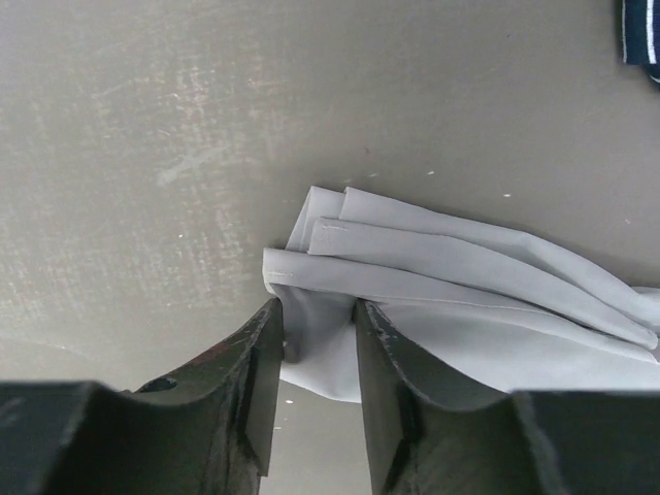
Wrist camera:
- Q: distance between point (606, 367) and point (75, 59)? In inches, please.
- They're about 8.3 in apart.
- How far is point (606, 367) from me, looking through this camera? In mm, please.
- It's roughly 154 mm from the lens.
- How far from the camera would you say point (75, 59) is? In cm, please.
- 11.8 cm, roughly.
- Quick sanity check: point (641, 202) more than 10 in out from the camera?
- no
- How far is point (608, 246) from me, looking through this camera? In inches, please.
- That's 5.7 in.
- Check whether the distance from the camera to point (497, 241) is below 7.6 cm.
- no
